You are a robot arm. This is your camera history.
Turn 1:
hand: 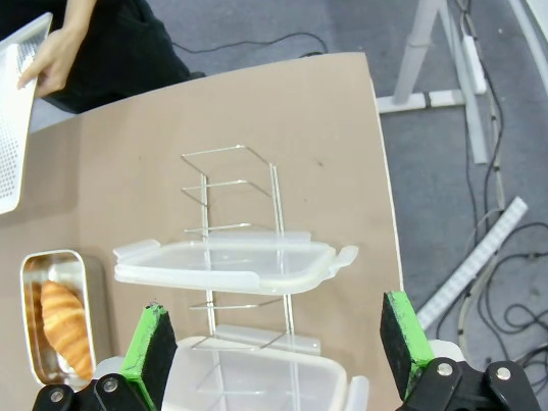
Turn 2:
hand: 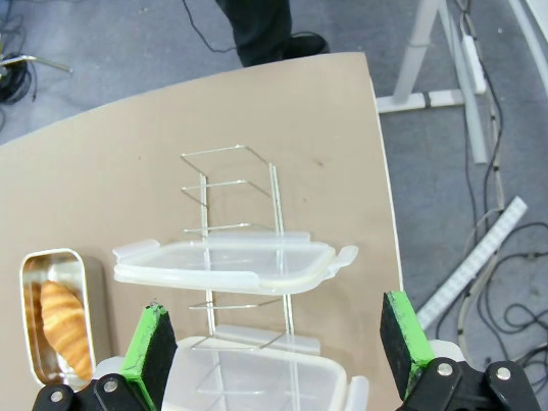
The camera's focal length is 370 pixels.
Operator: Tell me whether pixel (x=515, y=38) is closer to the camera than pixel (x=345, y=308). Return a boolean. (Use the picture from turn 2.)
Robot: False
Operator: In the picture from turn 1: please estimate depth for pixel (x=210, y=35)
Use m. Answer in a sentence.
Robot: It's 1.75 m away.
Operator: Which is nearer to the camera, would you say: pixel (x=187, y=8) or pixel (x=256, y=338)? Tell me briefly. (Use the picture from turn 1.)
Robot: Pixel (x=256, y=338).
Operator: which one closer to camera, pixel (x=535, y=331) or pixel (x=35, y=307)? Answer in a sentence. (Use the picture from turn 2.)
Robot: The closer one is pixel (x=35, y=307).
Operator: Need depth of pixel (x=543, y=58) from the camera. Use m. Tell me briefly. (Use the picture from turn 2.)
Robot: Roughly 1.15 m from the viewpoint.
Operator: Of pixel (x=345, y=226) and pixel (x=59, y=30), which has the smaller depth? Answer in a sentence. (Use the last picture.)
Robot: I'd say pixel (x=345, y=226).
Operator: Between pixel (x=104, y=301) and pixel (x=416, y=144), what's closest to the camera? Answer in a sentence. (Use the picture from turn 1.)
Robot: Pixel (x=104, y=301) is nearer.
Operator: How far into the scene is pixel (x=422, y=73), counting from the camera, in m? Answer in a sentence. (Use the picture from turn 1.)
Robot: It's about 1.47 m away.
